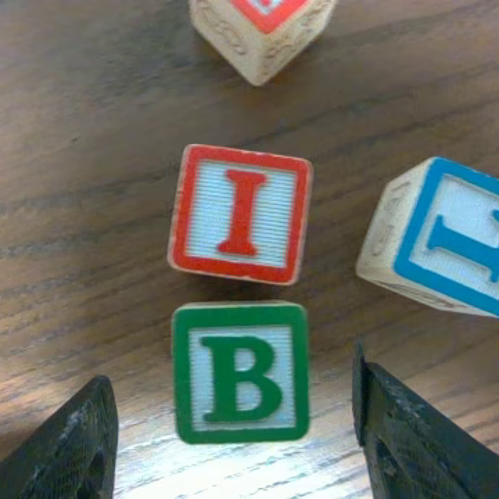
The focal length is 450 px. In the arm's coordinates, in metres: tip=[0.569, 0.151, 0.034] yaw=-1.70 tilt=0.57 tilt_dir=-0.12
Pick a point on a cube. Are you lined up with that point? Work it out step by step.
Cube: at (237, 340)
Spot straight below the gripper: (225, 408)
Error right in the picture ≈ 0.002 m
Error up in the picture ≈ 0.015 m
Picture right, in the arm's axes = (cos(yaw), sin(yaw)) = (cos(-1.70), sin(-1.70)) = (-0.129, -0.992)
Picture up, in the arm's axes = (-sin(yaw), cos(yaw)) = (0.992, -0.129)
Move = error right × picture right + error up × picture up = 0.002 × (-0.129, -0.992) + 0.015 × (0.992, -0.129) = (0.015, -0.004) m
Target = tip + move = (0.569, 0.151) + (0.015, -0.004) = (0.584, 0.147) m
Length of the move = √(0.015² + (-0.004)²) = 0.016 m
Lined up (within 0.02 m)? 0.016 < 0.02, so yes
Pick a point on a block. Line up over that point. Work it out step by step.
Block: at (244, 189)
Spot straight below the gripper: (225, 408)
Error right in the picture ≈ 0.004 m
Error up in the picture ≈ 0.049 m
Picture right, in the arm's axes = (cos(yaw), sin(yaw)) = (cos(-1.70), sin(-1.70)) = (-0.129, -0.992)
Picture up, in the arm's axes = (-sin(yaw), cos(yaw)) = (0.992, -0.129)
Move = error right × picture right + error up × picture up = 0.004 × (-0.129, -0.992) + 0.049 × (0.992, -0.129) = (0.048, -0.010) m
Target = tip + move = (0.569, 0.151) + (0.048, -0.010) = (0.617, 0.141) m
Length of the move = √(0.048² + (-0.010)²) = 0.049 m
Lined up already (within 0.02 m)? 0.049 ≥ 0.02, so no
